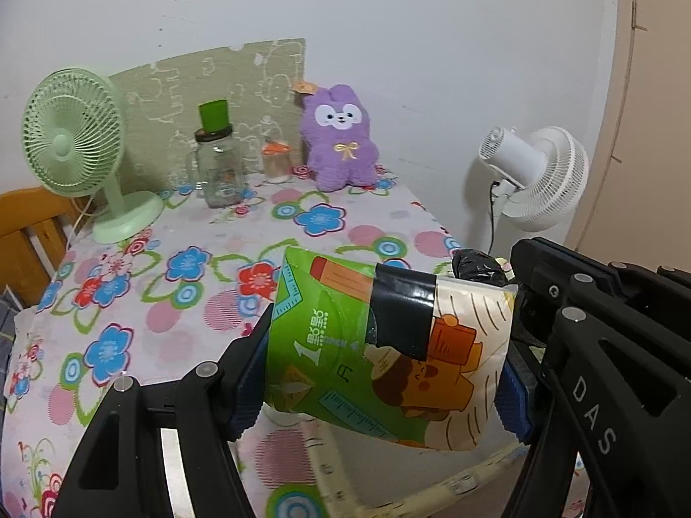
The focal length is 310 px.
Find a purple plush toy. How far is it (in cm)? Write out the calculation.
Position in the image: (344, 156)
Opposite edges: (307, 143), (369, 132)
Size in the image = √((369 − 307)² + (143 − 132)²) = 63 px
Real size ≈ 12.1 cm
Depth = focal length × real size / size in the image = 310 × 12.1 / 63 = 59.5 cm
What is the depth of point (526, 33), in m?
0.664
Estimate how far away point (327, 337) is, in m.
0.082
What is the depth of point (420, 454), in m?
0.198
